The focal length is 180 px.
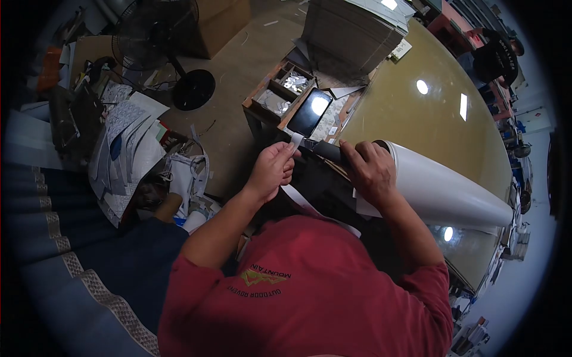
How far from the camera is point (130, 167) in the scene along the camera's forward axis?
0.550m

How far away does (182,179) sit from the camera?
4.189ft

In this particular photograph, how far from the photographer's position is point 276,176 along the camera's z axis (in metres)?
0.319

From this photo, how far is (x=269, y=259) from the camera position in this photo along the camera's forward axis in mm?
269

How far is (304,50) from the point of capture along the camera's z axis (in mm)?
528

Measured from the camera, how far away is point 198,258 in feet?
0.975

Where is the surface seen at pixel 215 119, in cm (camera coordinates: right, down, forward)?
(-56.2, -45.2, 139.3)

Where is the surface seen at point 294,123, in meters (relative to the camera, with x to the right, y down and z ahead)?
(0.032, -0.146, 0.521)

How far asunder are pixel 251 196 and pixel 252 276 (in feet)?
0.460

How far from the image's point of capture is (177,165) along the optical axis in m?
1.267

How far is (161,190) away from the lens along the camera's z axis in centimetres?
119.3

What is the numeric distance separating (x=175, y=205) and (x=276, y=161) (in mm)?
1193

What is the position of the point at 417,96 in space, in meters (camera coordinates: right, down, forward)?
(0.539, -0.312, 0.535)

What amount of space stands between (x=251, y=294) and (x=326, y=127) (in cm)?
46.9

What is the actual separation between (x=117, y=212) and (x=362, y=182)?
37.90 inches

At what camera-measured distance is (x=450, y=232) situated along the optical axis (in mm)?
2012
